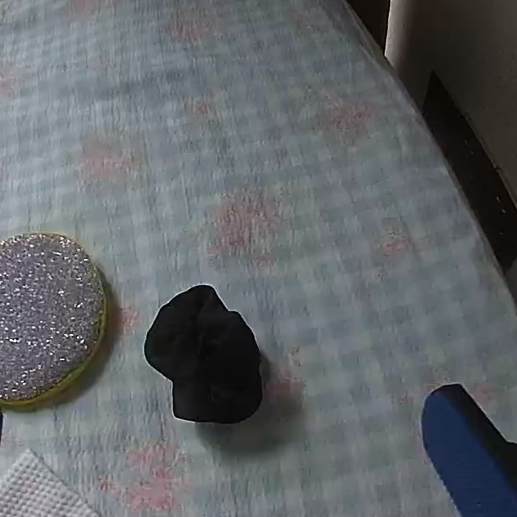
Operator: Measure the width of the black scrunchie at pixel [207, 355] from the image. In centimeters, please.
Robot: approximately 4.6 cm
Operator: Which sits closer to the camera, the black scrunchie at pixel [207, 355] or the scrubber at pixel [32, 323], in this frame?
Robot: the black scrunchie
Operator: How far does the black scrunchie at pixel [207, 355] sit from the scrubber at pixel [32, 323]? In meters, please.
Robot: approximately 0.117 m
